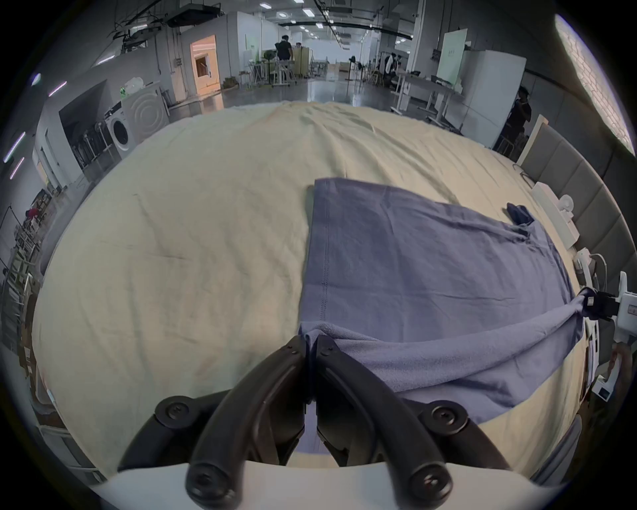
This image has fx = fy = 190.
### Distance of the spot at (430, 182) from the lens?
Maybe 29 centimeters.

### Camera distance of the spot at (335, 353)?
Looks like 8 centimeters.

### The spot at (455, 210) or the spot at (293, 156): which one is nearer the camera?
The spot at (455, 210) is the nearer one.

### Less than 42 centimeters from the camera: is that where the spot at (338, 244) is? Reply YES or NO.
YES.

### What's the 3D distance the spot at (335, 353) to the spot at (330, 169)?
That's roughly 27 centimeters.

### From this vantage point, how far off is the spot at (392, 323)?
I'd estimate 15 centimeters.

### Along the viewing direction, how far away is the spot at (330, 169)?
Approximately 28 centimeters.

